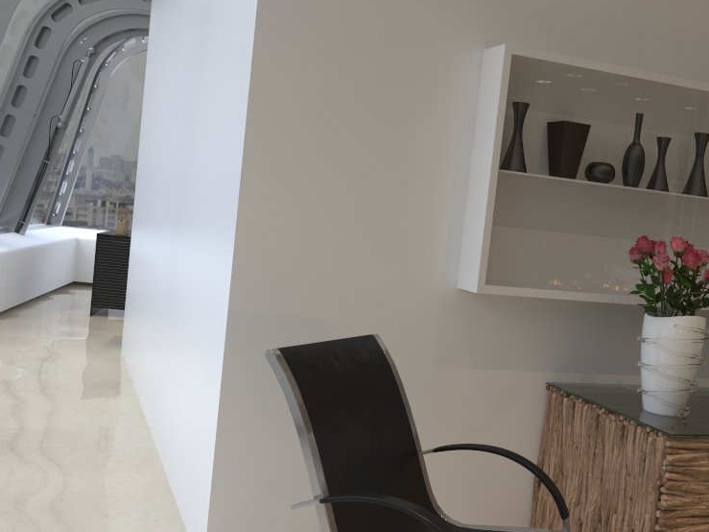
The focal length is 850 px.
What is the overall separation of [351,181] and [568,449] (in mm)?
1342

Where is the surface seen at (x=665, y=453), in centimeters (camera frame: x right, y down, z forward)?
(104, 63, 281)

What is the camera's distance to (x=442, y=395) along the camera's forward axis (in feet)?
11.0

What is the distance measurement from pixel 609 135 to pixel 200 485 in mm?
2076

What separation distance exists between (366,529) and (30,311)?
279 inches

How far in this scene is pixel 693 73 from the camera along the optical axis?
11.8 ft

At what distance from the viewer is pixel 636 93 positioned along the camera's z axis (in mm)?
3313

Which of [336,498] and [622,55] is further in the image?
[622,55]

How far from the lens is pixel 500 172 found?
3.15 metres

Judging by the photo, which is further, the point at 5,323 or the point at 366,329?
the point at 5,323

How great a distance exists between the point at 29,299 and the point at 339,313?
685 centimetres

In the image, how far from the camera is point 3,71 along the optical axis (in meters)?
7.78

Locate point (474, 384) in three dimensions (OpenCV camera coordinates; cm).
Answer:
(48, 47, 339)

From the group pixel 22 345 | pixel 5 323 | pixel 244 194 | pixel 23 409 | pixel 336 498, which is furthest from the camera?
pixel 5 323

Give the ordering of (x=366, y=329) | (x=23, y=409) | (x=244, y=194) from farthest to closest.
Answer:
(x=23, y=409) → (x=366, y=329) → (x=244, y=194)

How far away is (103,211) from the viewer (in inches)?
458

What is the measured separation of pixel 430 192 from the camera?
3250 mm

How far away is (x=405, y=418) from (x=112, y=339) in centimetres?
532

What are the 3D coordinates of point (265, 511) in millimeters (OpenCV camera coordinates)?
(-330, 909, 3158)

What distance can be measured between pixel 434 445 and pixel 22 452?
2181mm

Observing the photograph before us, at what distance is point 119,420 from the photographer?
504 centimetres

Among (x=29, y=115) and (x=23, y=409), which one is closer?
(x=23, y=409)

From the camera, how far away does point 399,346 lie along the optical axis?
3.27m
